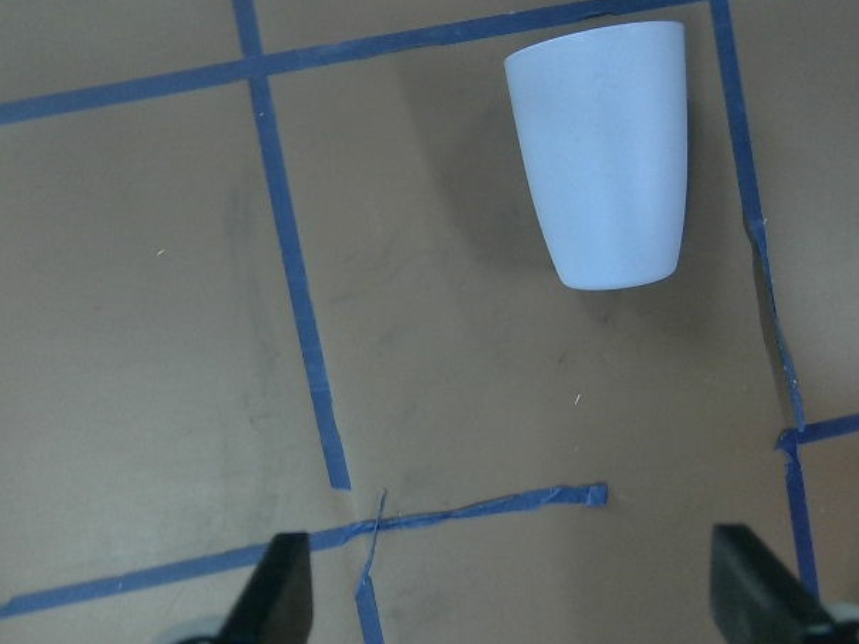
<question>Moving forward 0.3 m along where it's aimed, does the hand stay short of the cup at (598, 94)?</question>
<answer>no</answer>
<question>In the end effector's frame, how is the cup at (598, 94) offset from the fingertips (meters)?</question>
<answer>0.046 m to the right, then 0.135 m up, then 0.126 m forward</answer>
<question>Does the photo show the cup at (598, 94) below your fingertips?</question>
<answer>no</answer>
